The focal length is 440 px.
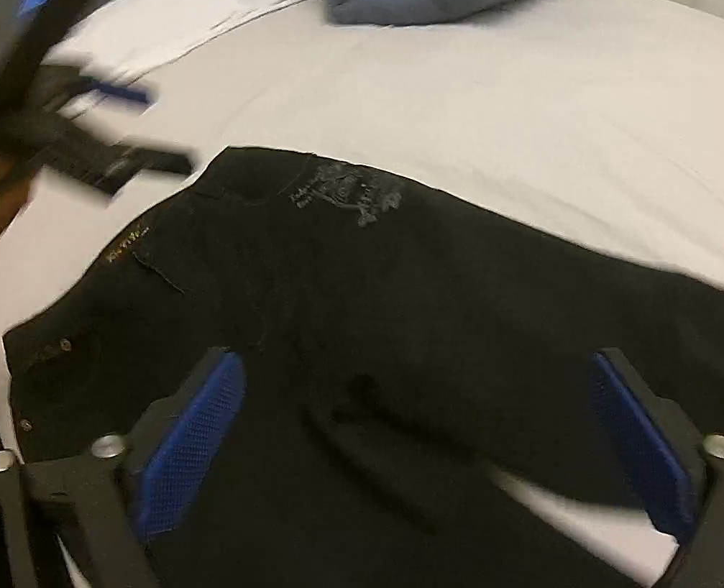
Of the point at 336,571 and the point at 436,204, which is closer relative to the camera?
the point at 336,571

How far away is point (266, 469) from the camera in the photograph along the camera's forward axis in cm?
26.3

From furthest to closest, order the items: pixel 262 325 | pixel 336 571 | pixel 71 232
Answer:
pixel 71 232, pixel 262 325, pixel 336 571

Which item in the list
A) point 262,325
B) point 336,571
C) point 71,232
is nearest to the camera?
point 336,571

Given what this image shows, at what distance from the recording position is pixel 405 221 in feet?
1.176

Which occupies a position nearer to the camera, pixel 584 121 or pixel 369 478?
pixel 369 478

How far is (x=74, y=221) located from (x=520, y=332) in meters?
0.512

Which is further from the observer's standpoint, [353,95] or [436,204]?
[353,95]

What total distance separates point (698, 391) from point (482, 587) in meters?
0.184

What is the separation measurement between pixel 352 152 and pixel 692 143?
376 mm

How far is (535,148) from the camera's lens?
400 mm

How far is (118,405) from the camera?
0.305m

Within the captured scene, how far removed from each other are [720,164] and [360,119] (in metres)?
0.408

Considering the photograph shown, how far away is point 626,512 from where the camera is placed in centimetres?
20.7

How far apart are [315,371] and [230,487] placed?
0.097 metres

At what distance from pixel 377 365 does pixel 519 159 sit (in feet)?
0.814

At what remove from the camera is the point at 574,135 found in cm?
40.2

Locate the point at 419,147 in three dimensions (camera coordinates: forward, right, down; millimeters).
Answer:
(427, 56, -147)

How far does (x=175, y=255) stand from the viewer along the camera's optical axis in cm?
37.4

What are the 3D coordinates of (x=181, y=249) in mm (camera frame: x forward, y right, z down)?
(377, -163, -35)

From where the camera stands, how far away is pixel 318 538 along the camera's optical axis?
9.21 inches

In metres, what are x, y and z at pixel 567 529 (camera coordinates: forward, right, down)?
(0.212, 0.111, 0.140)

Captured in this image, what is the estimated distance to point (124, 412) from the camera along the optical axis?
0.302 meters
